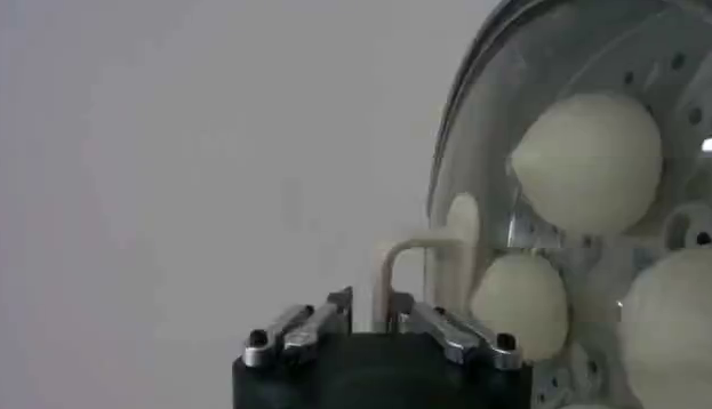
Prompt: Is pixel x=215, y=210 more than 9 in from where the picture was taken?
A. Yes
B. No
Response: A

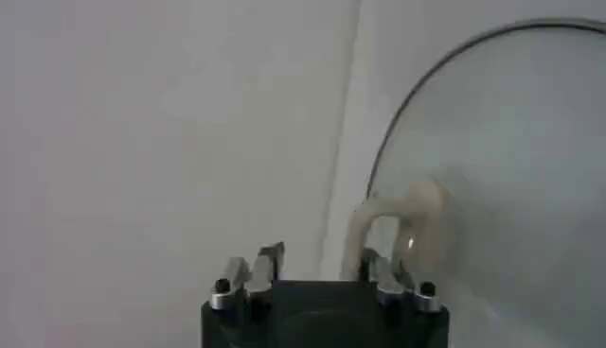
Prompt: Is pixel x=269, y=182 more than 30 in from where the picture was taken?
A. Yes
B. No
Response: B

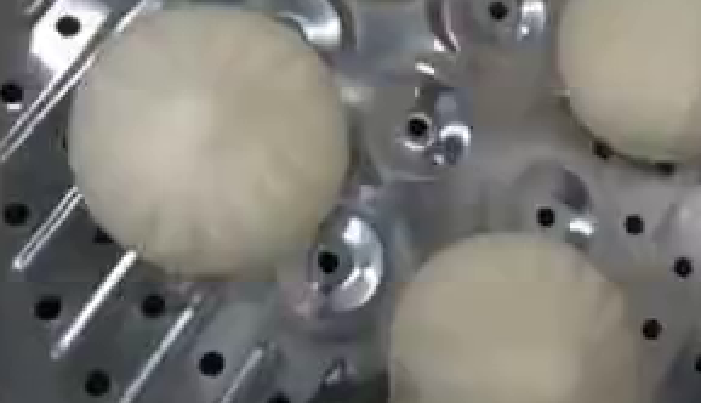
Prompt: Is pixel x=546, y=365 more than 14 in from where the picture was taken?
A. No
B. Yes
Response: A

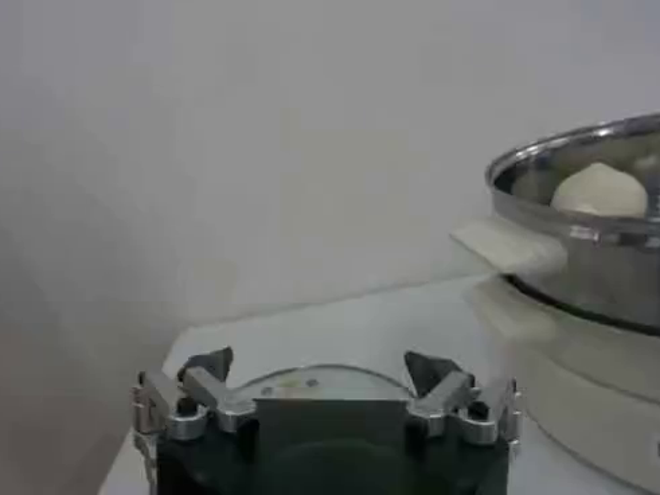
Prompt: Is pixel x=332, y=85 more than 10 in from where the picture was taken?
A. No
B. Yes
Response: B

